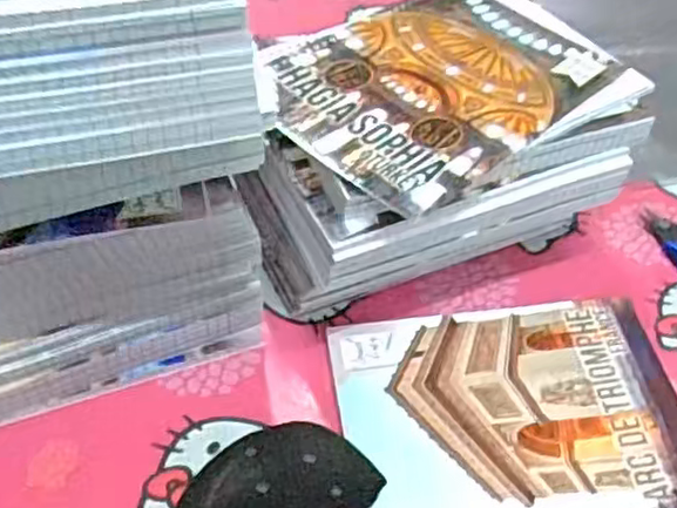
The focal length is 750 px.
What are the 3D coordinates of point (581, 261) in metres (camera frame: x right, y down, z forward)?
(0.168, 0.005, 0.511)

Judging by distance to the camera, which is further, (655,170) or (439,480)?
(655,170)

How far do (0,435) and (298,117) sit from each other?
235 millimetres

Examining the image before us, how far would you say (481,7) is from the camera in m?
0.501

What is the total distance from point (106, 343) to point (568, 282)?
292mm

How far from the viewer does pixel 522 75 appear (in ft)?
1.482

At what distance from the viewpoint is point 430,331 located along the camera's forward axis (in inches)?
18.03

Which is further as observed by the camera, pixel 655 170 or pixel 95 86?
pixel 655 170

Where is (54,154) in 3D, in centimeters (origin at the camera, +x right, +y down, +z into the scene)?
(-11.1, -3.9, 31.0)

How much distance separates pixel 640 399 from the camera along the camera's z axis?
428 millimetres

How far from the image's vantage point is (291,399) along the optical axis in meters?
0.432

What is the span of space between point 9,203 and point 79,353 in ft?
0.316

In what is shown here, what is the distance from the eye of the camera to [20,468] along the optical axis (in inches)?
15.85

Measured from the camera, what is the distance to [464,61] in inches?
18.16

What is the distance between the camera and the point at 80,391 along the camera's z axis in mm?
429

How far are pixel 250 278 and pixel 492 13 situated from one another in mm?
238

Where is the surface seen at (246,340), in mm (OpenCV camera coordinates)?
(-54, 52, 455)

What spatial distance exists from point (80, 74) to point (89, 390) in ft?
0.661

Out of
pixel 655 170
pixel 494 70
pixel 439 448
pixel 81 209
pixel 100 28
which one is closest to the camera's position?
pixel 100 28

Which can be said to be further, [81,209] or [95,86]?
[81,209]

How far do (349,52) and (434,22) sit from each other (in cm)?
6.8

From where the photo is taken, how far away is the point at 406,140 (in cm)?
41.1

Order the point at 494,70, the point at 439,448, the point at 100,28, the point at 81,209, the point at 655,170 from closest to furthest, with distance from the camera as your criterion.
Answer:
the point at 100,28 < the point at 81,209 < the point at 439,448 < the point at 494,70 < the point at 655,170
